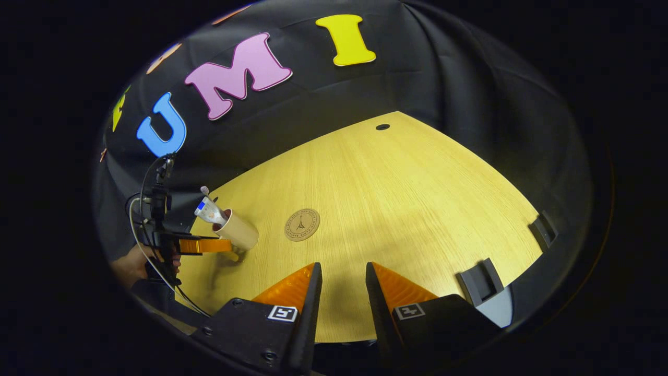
Figure out whether the surface at (294, 284) or the surface at (203, 140) is nearer the camera. the surface at (294, 284)
Figure out whether the surface at (358, 128) or the surface at (422, 187) is nearer the camera. the surface at (422, 187)
Figure out whether the surface at (464, 168) or the surface at (418, 277) is nearer the camera. the surface at (418, 277)
